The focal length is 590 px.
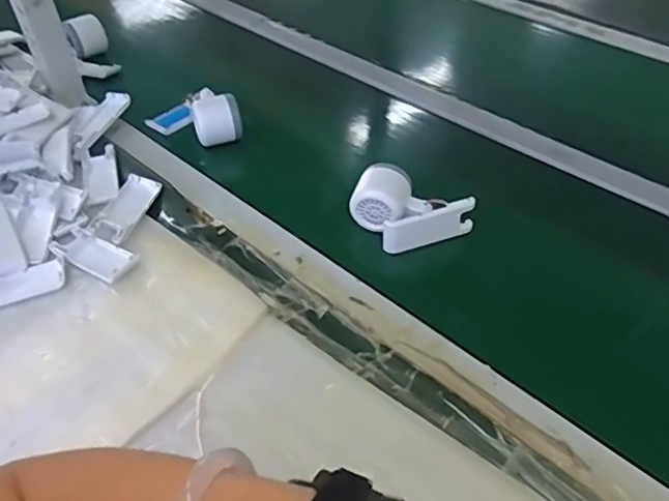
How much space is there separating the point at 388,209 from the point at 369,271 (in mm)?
74

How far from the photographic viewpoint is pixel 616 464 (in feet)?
1.493

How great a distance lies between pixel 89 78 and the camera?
0.886 meters

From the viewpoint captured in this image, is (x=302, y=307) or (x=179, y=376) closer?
(x=179, y=376)

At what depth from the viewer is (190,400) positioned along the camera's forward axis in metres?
0.494

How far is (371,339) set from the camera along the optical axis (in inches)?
21.15

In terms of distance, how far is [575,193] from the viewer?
801 millimetres

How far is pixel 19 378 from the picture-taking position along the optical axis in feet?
1.659

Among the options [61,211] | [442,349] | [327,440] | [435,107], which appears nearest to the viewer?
[327,440]

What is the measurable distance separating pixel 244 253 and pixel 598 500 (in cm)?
38.7

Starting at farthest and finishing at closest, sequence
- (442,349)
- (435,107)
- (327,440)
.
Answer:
(435,107)
(442,349)
(327,440)

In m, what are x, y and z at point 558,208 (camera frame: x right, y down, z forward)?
(0.312, -0.058, 0.821)

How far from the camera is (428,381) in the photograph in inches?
19.86

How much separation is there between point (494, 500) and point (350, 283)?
0.241 m

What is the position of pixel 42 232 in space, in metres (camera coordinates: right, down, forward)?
(-0.310, -0.019, 0.626)

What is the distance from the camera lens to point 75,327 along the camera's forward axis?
54.6 centimetres

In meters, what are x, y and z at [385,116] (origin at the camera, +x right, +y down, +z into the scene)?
(0.078, -0.205, 0.902)

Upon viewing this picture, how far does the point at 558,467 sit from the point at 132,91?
0.691 m

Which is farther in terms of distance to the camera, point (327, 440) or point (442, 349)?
point (442, 349)

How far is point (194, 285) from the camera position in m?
0.570

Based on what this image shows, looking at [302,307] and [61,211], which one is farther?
[61,211]

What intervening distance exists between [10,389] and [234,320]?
0.194 meters

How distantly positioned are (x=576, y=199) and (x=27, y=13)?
2.506 feet
